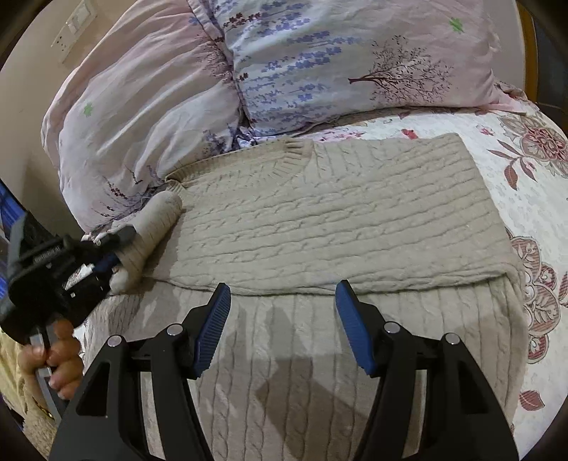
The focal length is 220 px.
Where along the depth axis is the pink pillow @ (x=142, y=117), counting from the camera?
=> 0.224m.
what's the real distance the sleeve @ (x=153, y=231) to the collar @ (x=284, y=156)
=> 0.170m.
Which one's further back, the collar @ (x=284, y=156) or the sleeve @ (x=153, y=231)?
=> The collar.
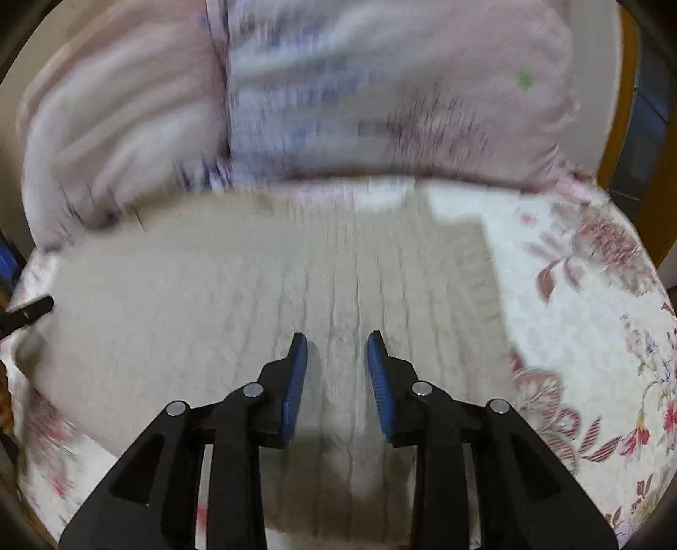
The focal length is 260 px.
Where along the depth axis is the pillows @ (x=381, y=93), counting from the camera?
=> 0.184m.
what's the real distance the pillows @ (x=381, y=93) to the point at (x=207, y=417)
=> 0.247m.
Which one's further back, the point at (x=207, y=417) or the point at (x=258, y=67)?
=> The point at (x=258, y=67).
